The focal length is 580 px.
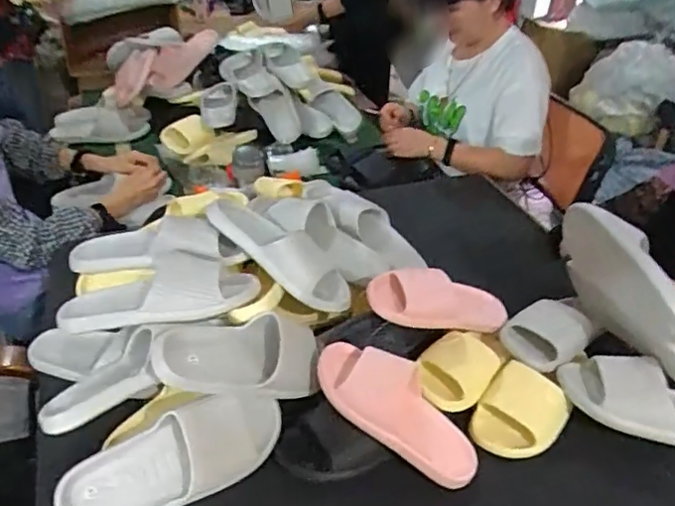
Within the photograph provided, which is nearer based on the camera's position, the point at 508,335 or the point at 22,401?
the point at 508,335

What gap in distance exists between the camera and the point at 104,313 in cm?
79.2

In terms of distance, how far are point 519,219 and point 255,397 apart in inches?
27.08

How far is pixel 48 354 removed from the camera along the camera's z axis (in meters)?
0.85

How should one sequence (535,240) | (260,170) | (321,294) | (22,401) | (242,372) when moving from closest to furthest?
1. (242,372)
2. (321,294)
3. (535,240)
4. (260,170)
5. (22,401)

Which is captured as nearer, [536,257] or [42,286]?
[536,257]

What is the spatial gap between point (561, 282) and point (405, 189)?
391 mm

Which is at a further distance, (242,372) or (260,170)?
(260,170)

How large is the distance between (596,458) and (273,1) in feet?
7.43

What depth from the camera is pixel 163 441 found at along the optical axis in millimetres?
703

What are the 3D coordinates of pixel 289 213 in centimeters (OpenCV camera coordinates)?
(-8.3, -6.8, 99.4)

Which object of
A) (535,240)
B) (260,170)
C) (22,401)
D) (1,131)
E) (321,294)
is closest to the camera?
(321,294)

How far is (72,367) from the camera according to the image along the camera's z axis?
837 millimetres

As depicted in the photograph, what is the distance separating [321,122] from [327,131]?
0.04 meters

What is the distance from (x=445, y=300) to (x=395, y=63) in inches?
67.33

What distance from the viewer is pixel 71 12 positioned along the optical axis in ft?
6.72

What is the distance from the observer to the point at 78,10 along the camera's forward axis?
2054 millimetres

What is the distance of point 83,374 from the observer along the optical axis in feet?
2.72

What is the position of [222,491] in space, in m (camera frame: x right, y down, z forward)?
(-0.141, 0.294, 0.710)

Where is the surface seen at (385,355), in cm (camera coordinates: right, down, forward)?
(6.4, 13.6, 76.2)

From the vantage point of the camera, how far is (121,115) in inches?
67.89

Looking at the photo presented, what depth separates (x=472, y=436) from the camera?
787mm

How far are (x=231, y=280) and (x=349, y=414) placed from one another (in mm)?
279
